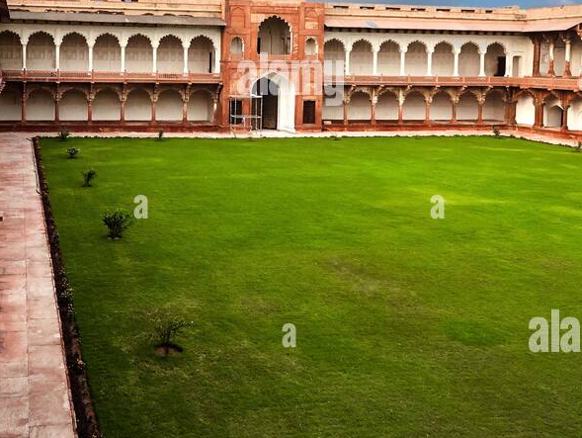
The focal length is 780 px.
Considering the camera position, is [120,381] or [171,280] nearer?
[120,381]

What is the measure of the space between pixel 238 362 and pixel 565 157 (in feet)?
77.8

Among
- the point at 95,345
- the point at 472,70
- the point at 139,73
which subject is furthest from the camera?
the point at 472,70

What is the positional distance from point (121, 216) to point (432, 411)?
807 cm

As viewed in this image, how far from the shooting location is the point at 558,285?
11.5m

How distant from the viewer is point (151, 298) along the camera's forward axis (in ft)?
34.2

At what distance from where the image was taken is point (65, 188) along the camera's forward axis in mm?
18918

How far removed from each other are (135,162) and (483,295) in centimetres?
1586

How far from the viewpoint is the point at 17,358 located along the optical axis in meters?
7.95

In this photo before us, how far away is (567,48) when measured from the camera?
1516 inches

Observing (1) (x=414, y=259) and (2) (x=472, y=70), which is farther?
(2) (x=472, y=70)

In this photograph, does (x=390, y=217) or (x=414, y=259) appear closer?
(x=414, y=259)

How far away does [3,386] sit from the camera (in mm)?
7269

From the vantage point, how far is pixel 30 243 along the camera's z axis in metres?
12.8

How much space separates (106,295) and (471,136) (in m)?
29.8

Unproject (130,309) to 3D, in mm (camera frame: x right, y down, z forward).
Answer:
(-2006, 1114, 9935)

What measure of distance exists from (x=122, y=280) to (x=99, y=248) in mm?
1959

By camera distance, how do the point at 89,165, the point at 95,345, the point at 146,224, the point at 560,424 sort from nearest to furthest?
the point at 560,424 < the point at 95,345 < the point at 146,224 < the point at 89,165

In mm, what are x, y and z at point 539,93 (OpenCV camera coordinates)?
(12597, -6395, 38958)

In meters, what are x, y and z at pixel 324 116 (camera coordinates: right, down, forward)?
(1.73, -5.34, 39.74)

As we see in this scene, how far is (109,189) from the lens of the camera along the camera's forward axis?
62.4 feet

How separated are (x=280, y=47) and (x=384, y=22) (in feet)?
18.6

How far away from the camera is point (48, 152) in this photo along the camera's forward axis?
2641 cm
